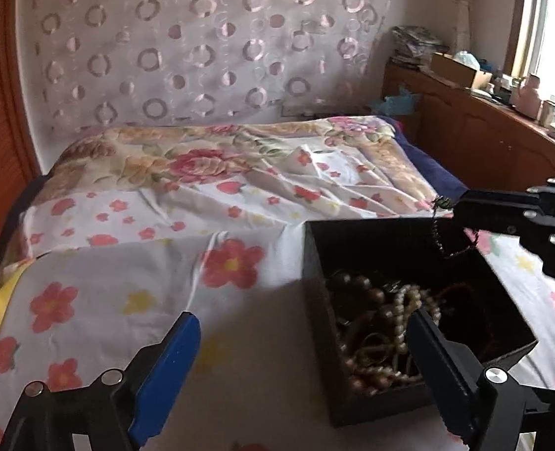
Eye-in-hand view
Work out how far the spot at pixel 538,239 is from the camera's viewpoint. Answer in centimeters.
It's roughly 10.3cm from the lens.
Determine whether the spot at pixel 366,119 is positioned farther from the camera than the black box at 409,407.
Yes.
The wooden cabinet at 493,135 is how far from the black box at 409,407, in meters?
My estimate is 1.536m.
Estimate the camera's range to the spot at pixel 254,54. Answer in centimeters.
Looks like 166.8cm.
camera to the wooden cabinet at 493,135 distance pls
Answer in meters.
Looks like 1.181m.
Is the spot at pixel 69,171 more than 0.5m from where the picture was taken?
Yes.
